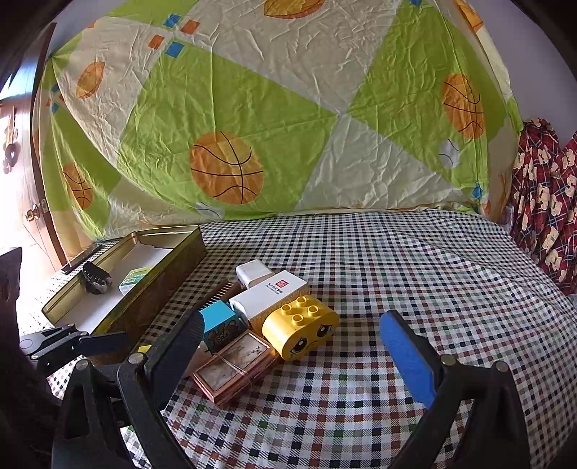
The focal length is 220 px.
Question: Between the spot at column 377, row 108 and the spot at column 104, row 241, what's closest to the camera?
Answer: The spot at column 377, row 108 is nearer.

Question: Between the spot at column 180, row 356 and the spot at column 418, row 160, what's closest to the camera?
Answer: The spot at column 180, row 356 is nearer.

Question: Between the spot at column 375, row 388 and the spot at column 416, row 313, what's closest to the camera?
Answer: The spot at column 375, row 388 is nearer.

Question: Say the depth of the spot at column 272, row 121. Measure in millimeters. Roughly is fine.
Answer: That's 365 millimetres.

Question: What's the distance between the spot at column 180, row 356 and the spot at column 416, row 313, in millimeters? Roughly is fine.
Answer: The distance is about 220 millimetres.

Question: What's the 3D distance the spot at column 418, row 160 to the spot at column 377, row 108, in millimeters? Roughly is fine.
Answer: 137 millimetres

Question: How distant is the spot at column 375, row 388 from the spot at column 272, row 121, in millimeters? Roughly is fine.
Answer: Looks like 427 millimetres.

